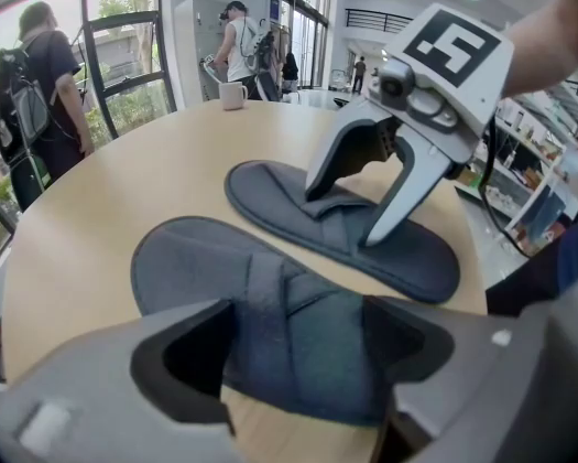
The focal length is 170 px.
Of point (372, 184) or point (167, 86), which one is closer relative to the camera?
point (372, 184)

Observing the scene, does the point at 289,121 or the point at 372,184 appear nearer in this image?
the point at 372,184

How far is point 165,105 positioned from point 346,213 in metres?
2.83

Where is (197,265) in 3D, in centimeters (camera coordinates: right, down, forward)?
(-6.2, 2.4, 10.4)

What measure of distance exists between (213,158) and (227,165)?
1.70 inches

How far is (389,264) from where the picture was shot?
123mm

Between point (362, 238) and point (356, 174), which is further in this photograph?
point (356, 174)

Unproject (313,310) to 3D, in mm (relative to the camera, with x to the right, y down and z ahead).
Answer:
(15, 49, 98)

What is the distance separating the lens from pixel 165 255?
0.342 ft

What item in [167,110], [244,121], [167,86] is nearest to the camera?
[244,121]

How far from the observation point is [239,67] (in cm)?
111.9

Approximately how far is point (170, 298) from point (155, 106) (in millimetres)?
2759

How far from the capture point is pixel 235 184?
0.18 metres

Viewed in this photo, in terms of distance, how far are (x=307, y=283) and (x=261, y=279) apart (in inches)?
1.18

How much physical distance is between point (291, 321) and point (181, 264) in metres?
0.08

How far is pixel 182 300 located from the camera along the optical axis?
3.51 inches

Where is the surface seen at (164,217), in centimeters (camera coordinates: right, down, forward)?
(-13.8, -1.3, 15.8)

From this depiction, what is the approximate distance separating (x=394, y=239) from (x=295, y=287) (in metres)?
0.10

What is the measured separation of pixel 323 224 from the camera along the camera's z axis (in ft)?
0.50

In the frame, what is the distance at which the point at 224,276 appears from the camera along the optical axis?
0.336 ft

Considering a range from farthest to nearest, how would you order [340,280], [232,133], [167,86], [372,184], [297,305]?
1. [167,86]
2. [232,133]
3. [372,184]
4. [340,280]
5. [297,305]

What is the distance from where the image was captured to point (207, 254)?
10.9 cm

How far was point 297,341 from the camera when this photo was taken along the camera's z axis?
8.6 cm
